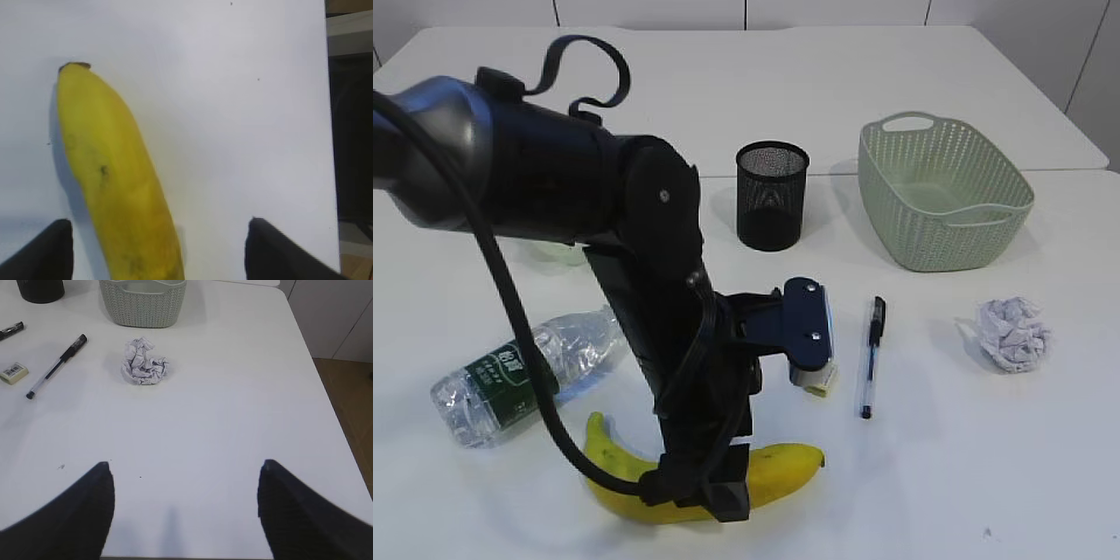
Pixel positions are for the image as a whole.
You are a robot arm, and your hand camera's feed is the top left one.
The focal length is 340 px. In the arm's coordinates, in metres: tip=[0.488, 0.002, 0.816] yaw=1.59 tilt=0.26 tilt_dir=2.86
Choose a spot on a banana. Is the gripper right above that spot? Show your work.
Banana: at (122, 206)
Where the gripper would land: (157, 238)
Error right in the picture ≈ -0.014 m
Error up in the picture ≈ 0.013 m
Picture right, in the arm's axes = (cos(yaw), sin(yaw)) = (cos(1.59), sin(1.59)) = (-0.019, 1.000)
Picture up, in the arm's axes = (-sin(yaw), cos(yaw)) = (-1.000, -0.019)
Move = error right × picture right + error up × picture up = -0.014 × (-0.019, 1.000) + 0.013 × (-1.000, -0.019) = (-0.013, -0.014) m
Goal = tip + move = (0.488, 0.002) + (-0.013, -0.014) = (0.475, -0.012) m
Length of the move = √((-0.013)² + (-0.014)²) = 0.019 m
Lined up (within 0.02 m)? 0.019 < 0.02, so yes
